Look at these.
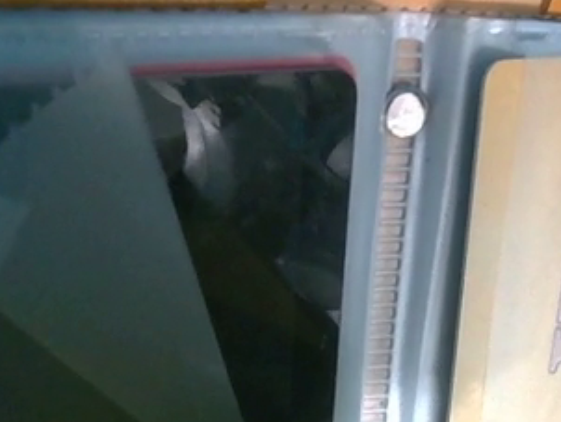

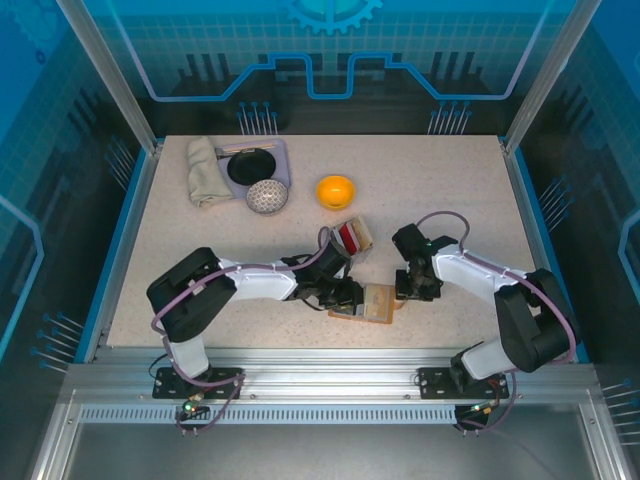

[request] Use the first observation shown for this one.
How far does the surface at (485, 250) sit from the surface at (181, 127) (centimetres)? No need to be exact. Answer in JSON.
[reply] {"value_cm": 5}
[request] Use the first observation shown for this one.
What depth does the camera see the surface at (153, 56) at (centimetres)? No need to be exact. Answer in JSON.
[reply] {"value_cm": 7}
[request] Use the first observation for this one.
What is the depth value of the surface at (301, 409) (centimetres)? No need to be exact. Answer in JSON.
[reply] {"value_cm": 9}
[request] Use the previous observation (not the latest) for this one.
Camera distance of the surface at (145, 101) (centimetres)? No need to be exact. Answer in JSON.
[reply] {"value_cm": 7}
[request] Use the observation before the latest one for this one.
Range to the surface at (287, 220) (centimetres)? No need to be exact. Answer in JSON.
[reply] {"value_cm": 8}
